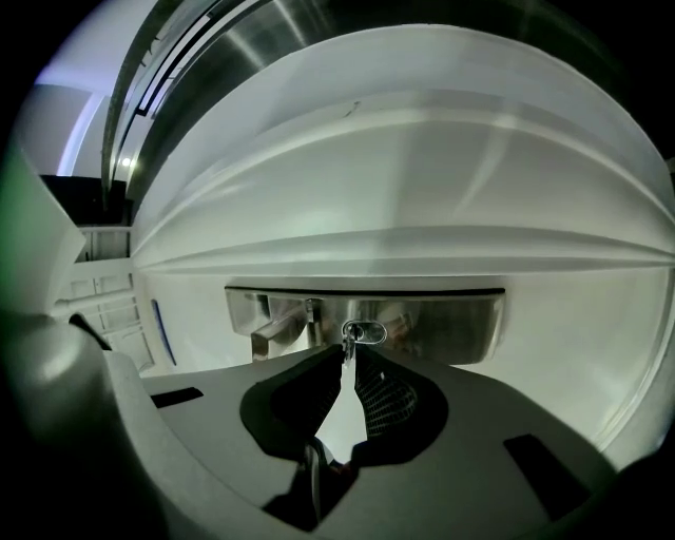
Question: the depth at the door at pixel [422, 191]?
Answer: Approx. 9 centimeters

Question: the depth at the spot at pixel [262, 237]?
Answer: Approx. 13 centimeters

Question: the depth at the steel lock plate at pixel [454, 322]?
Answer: Approx. 12 centimeters

